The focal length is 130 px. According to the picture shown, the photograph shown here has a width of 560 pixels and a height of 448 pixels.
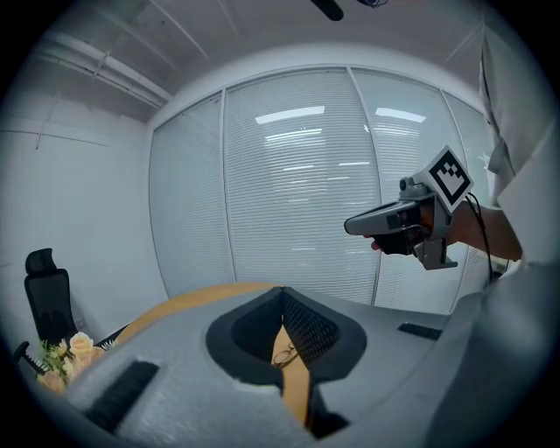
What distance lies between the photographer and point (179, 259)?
3.612 ft

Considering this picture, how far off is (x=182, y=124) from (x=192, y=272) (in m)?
1.495

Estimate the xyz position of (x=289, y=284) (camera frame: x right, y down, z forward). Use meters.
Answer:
(0.063, 0.468, 0.923)

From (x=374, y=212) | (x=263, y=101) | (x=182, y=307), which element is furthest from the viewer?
(x=263, y=101)

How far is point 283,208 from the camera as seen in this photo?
87.7 cm

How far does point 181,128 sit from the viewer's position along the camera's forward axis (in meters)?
0.982

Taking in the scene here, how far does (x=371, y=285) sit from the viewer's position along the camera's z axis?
2.677 ft

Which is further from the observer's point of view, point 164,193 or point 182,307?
point 164,193

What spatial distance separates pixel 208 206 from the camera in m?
0.974

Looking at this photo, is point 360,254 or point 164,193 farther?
point 164,193

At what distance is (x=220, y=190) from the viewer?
3.081 ft

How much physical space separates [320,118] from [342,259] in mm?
1003

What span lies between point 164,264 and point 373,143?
87.95 inches

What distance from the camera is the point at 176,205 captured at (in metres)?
1.048

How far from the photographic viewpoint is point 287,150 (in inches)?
32.95

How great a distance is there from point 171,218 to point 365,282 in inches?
69.45

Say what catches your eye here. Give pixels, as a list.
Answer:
- glasses [283,354]

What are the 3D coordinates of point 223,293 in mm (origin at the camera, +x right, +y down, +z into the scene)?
(-344, 433, 703)
